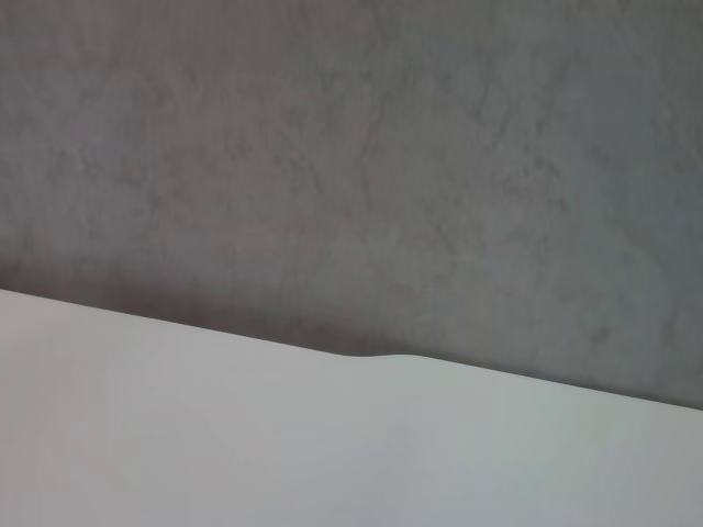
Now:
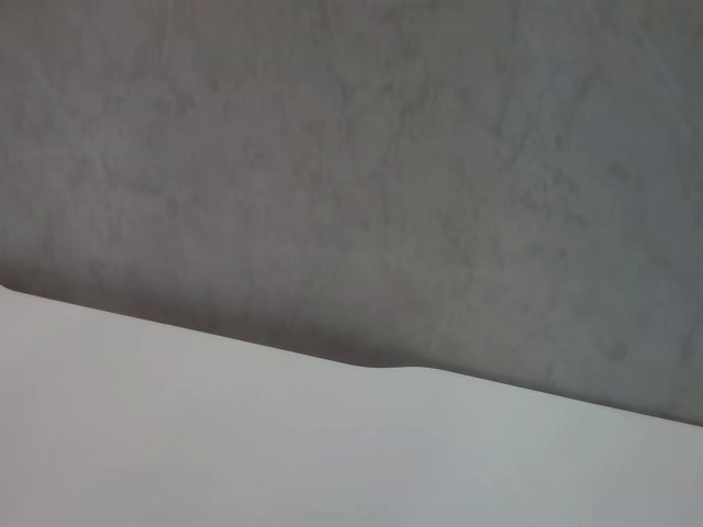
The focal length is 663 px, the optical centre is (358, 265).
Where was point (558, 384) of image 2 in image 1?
[543, 369]
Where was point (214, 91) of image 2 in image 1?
[193, 82]
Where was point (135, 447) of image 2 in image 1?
[120, 441]
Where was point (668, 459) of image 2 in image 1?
[652, 440]
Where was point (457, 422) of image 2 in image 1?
[443, 408]
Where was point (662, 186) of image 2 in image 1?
[642, 169]
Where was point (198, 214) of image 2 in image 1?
[180, 207]
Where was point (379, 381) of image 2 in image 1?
[365, 370]
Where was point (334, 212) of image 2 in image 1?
[317, 202]
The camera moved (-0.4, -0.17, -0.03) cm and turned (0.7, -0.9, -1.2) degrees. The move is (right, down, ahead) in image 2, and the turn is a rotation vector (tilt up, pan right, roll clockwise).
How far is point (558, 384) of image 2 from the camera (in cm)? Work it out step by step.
In image 1: (543, 369)
Lens distortion: small
With the camera's turn undone = (543, 369) rotated by (-0.7, 0.9, 1.2) degrees = (552, 382)
Shift in x = 552 − 558 = -6 px, too small to triangulate
Depth by eye ≈ 50.3 cm
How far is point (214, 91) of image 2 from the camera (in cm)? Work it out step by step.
In image 1: (193, 82)
Lens distortion: small
With the camera's turn undone = (193, 82) rotated by (-0.7, 0.9, 1.2) degrees = (208, 88)
Shift in x = 208 − 214 = -6 px, too small to triangulate
Depth by eye ≈ 49.8 cm
